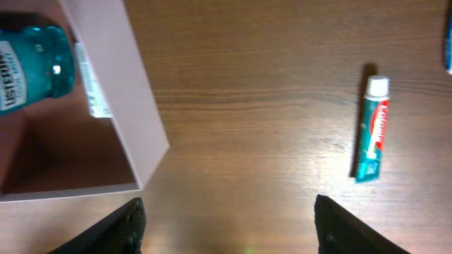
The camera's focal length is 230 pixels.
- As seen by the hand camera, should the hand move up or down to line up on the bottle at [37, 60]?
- Up
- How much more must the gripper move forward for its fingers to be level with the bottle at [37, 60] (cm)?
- 16.4 cm
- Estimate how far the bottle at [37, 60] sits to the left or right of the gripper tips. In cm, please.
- Left: 19.0 cm
